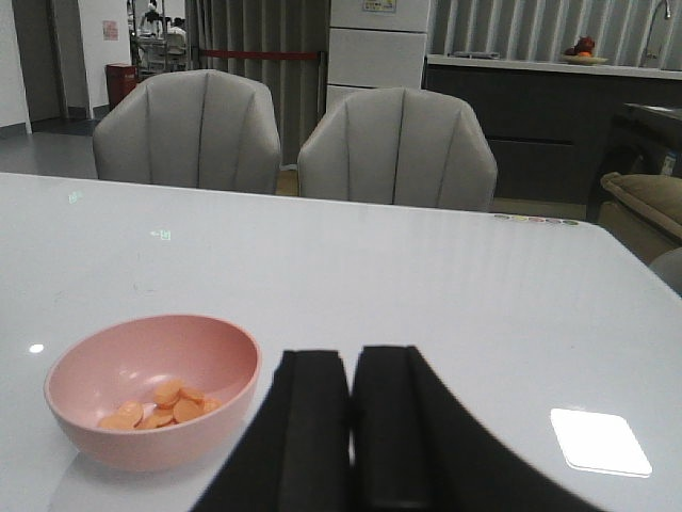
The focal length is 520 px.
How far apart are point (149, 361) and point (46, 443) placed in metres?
0.084

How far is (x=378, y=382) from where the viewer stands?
0.105m

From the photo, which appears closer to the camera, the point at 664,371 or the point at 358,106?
the point at 664,371

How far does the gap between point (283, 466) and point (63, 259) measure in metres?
0.636

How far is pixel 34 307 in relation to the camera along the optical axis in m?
0.519

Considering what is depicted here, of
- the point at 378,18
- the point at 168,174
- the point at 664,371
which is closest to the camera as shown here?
the point at 664,371

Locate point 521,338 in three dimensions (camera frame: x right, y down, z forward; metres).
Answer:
(0.182, 0.094, 0.522)

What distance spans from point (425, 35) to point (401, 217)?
2396 millimetres

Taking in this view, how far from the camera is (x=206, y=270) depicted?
2.057ft

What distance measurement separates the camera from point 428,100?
1.300m

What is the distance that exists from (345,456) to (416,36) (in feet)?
10.289

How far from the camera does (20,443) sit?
1.157 feet

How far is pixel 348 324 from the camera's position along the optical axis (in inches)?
20.73

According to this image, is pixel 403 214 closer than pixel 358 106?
Yes

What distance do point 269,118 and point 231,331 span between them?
3.251 feet

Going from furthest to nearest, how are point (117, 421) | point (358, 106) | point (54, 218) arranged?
point (358, 106)
point (54, 218)
point (117, 421)

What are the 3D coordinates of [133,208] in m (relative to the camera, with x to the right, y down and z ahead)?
(-0.317, -0.054, 0.819)

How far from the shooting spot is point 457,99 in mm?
1297

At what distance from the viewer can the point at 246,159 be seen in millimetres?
1326

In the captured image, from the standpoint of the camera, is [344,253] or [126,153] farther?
[126,153]

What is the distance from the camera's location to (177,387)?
39.3 cm

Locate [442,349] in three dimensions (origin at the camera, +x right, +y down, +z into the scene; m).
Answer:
(0.099, 0.099, 0.495)

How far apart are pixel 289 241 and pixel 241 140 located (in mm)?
691
